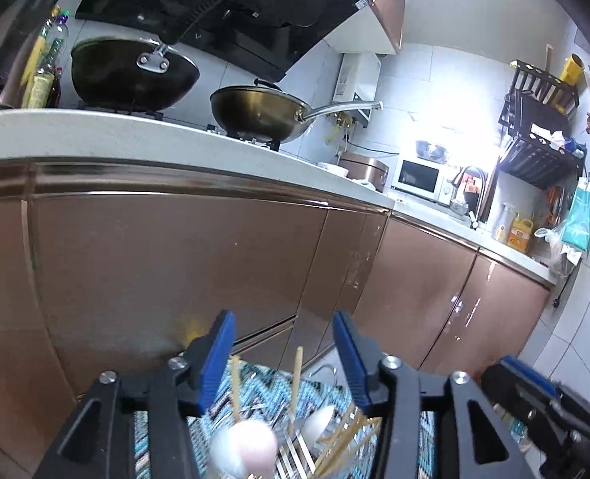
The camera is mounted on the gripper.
(1) Can you see whether the surface at (440,173) or the surface at (357,298) is farther from the camera? Tell me briefly.
Solution: Probably the surface at (440,173).
(2) what depth is the surface at (200,320) at
A rough figure will do. Tell me briefly.
Solution: Around 373 mm.
(3) What is the distance between the camera and the surface at (204,372)? A rough figure will do. Tell me briefly.
Solution: That's 72 mm.
(4) How long would a straight line from the surface at (200,320) to the surface at (320,419) be? A rough figure will do. Tell me briefly.
Solution: Just about 271 mm.
(5) Kindly provide the distance between the surface at (361,127) and the surface at (357,298). A rough figure will do. Tell me briefly.
Solution: Looks like 1214 mm.
(6) camera to the surface at (320,419) longer than camera to the surface at (376,267)? Return a boolean.
Solution: False
(7) So how far away from us is the surface at (361,127) in this picture? A rough figure will do. Tell me briefly.
Solution: Somewhere near 1613 mm.
